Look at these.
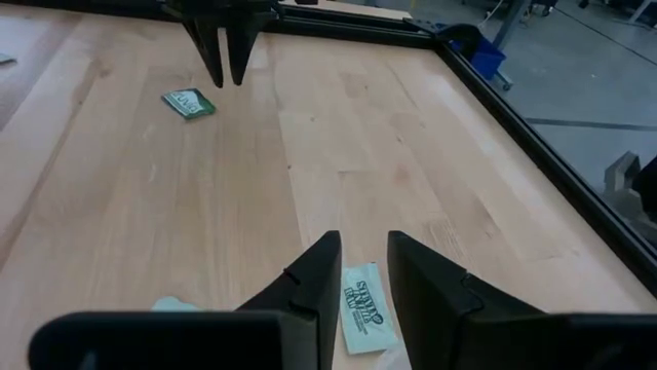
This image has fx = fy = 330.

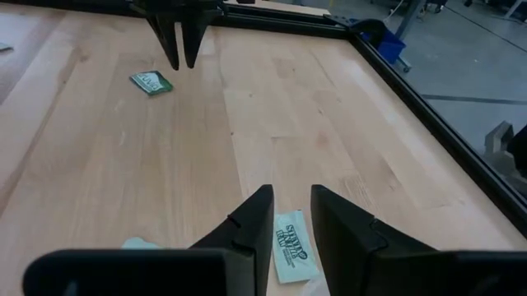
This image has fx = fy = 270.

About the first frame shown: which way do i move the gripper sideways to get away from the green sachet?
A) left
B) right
B
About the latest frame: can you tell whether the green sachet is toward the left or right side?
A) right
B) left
B
